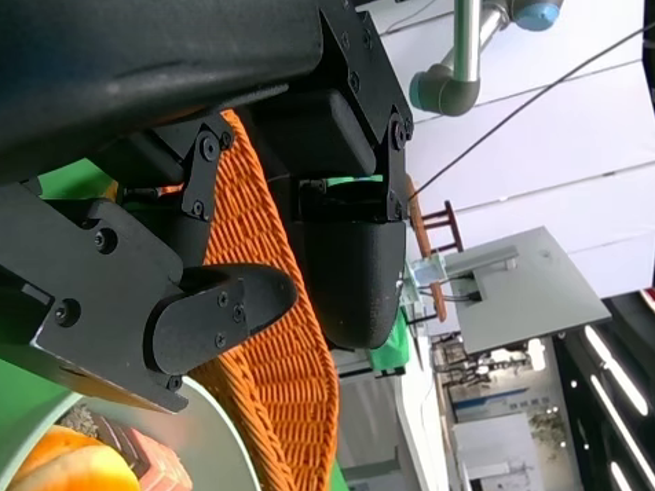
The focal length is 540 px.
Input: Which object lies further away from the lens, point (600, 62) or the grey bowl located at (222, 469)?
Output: point (600, 62)
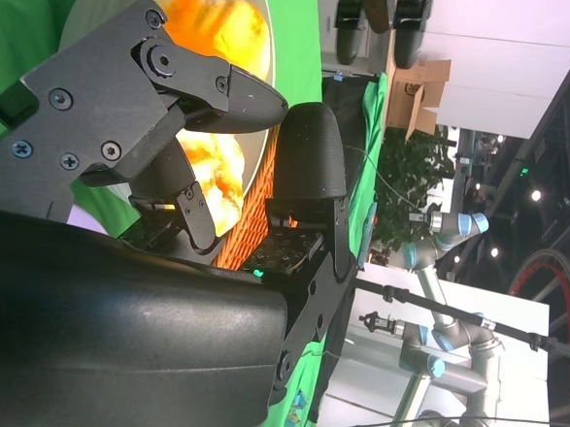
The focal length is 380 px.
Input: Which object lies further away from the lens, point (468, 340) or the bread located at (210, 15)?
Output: point (468, 340)
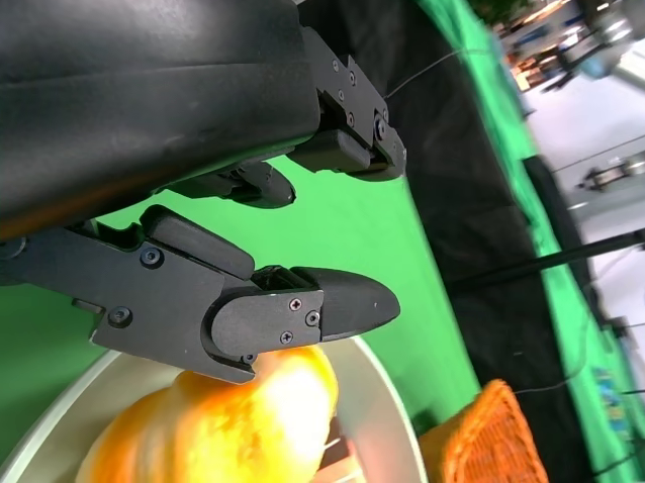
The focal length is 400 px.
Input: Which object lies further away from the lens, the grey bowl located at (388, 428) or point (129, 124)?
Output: the grey bowl located at (388, 428)
